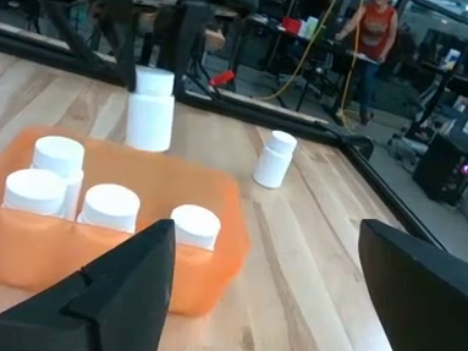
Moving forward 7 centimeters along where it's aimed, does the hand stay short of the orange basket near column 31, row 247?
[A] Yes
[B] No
A

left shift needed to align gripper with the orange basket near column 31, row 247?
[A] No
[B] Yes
B

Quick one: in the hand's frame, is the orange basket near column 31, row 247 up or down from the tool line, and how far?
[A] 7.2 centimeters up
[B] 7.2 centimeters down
B

